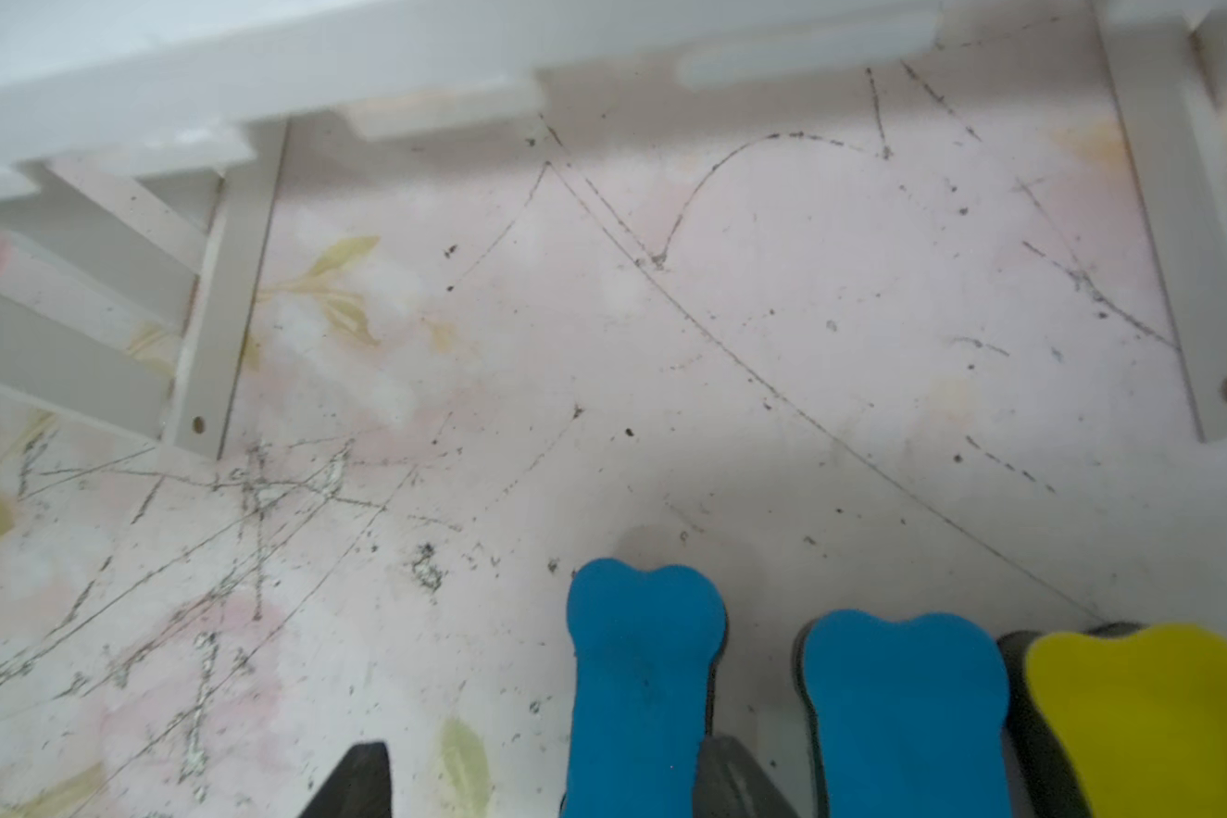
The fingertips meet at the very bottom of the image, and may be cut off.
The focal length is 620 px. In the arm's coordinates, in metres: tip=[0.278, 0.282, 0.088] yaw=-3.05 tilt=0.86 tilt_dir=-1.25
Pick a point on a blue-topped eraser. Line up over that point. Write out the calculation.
Blue-topped eraser: pixel (638, 739)
Spot straight below the gripper: (599, 742)
Gap right in the image: about 0.009 m
Gap up in the image: about 0.000 m
Image right, in the arm's axes = (cos(yaw), sin(yaw)) = (cos(-3.05), sin(-3.05)) = (-0.996, -0.091)
Image up, in the arm's axes = (-sin(yaw), cos(yaw)) = (0.091, -0.996)
Move = gap right * image right + gap up * image up = 0.009 * (-0.996, -0.091) + 0.000 * (0.091, -0.996) = (-0.009, -0.001) m
New position = tip + move = (0.278, 0.282) + (-0.009, -0.001) = (0.269, 0.281) m
Length of the move = sqrt((-0.009)^2 + (-0.001)^2) = 0.009 m
Already lined up (within 0.02 m)? 0.009 < 0.02, so yes
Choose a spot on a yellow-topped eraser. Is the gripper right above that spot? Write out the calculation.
Yellow-topped eraser: pixel (1167, 789)
Spot straight below the gripper: (599, 742)
Gap right in the image: about 0.106 m
Gap up in the image: about -0.005 m
Image right, in the arm's axes = (cos(yaw), sin(yaw)) = (cos(-3.05), sin(-3.05)) = (-0.996, -0.091)
Image up, in the arm's axes = (-sin(yaw), cos(yaw)) = (0.091, -0.996)
Move = gap right * image right + gap up * image up = 0.106 * (-0.996, -0.091) + (-0.005) * (0.091, -0.996) = (-0.106, -0.005) m
New position = tip + move = (0.278, 0.282) + (-0.106, -0.005) = (0.172, 0.277) m
Length of the move = sqrt((-0.106)^2 + (-0.005)^2) = 0.106 m
Lined up (within 0.02 m)? 0.106 >= 0.02, so no
